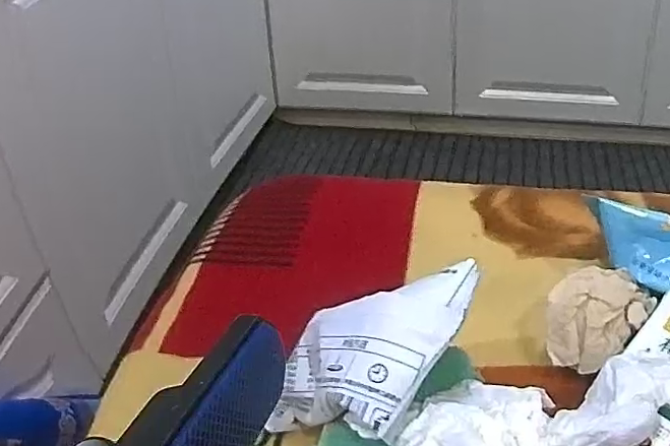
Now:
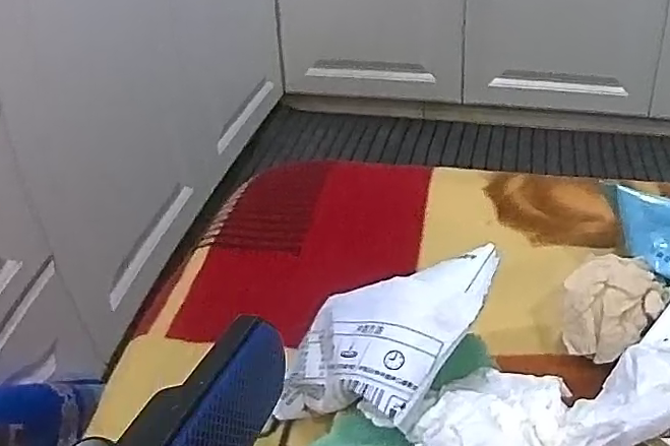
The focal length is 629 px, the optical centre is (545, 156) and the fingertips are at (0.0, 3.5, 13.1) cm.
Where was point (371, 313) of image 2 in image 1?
[357, 327]
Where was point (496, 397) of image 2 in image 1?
[478, 409]
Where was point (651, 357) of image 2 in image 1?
[631, 367]
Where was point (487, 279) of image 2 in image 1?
[468, 294]
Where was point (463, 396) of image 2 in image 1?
[446, 408]
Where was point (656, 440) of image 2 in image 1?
out of view
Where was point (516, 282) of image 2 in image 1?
[500, 296]
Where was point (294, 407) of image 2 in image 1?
[284, 420]
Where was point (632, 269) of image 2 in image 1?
[615, 281]
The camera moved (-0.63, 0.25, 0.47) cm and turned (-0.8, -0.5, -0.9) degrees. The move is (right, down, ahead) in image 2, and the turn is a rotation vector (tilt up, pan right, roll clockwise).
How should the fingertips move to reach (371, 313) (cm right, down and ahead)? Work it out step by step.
Match in image 1: (357, 327)
Lens distortion: too large to triangulate
Depth by eye ≈ 22.6 cm
Right of the camera ≈ -6.6 cm
Down from the camera ≈ 5.9 cm
From the fingertips = (right, down, depth) - fingertips = (-6.6, 5.9, 22.6) - (0.0, 3.5, 13.1) = (-6.6, 2.4, 9.5) cm
Between the fingers? no
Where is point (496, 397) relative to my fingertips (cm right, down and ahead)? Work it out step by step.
Match in image 1: (478, 409)
Lens distortion: too large to triangulate
Depth by eye ≈ 20.8 cm
Right of the camera ≈ -1.7 cm
Down from the camera ≈ 8.4 cm
From the fingertips = (right, down, depth) - fingertips = (-1.7, 8.4, 20.8) - (0.0, 3.5, 13.1) = (-1.7, 4.9, 7.7) cm
Between the fingers? no
